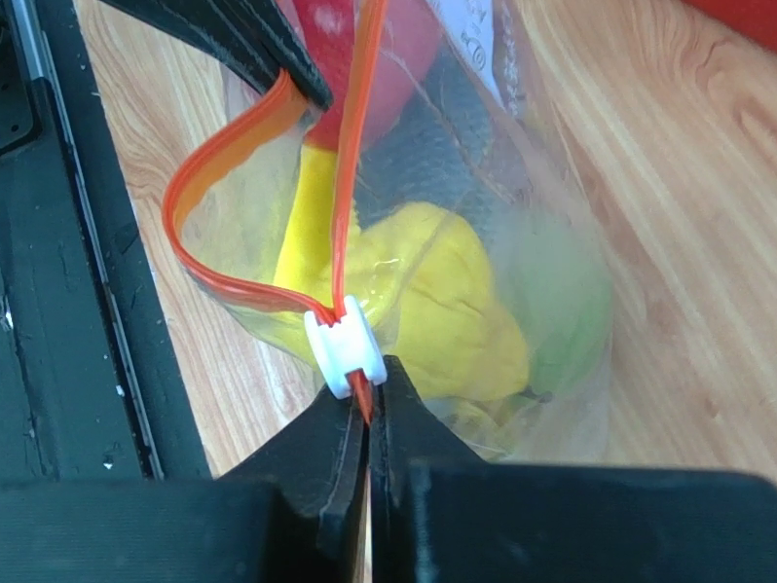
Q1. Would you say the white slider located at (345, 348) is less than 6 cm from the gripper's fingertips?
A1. yes

